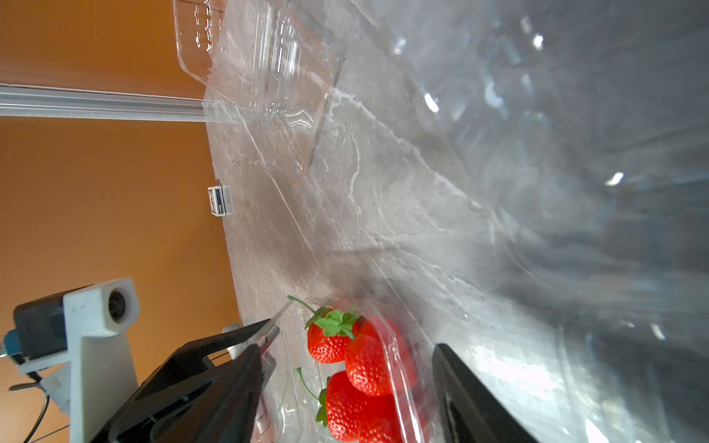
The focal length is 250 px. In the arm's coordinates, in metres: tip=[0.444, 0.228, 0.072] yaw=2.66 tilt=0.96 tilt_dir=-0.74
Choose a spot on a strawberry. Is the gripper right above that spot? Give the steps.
Strawberry: at (333, 326)
Where the gripper would land: (441, 304)
Error right in the picture ≈ -0.058 m
Error up in the picture ≈ -0.036 m
Picture right, in the arm's axes = (cos(yaw), sin(yaw)) = (cos(2.66), sin(2.66)) = (-0.886, 0.463)
Picture up, in the arm's axes = (-sin(yaw), cos(yaw)) = (-0.463, -0.886)
Move = error right × picture right + error up × picture up = -0.058 × (-0.886, 0.463) + (-0.036) × (-0.463, -0.886) = (0.068, 0.005) m
Goal = tip + move = (0.444, 0.228) + (0.068, 0.005) = (0.512, 0.233) m
Length of the move = √(0.068² + 0.005²) = 0.068 m
Lined up (within 0.02 m)? 0.068 ≥ 0.02, so no
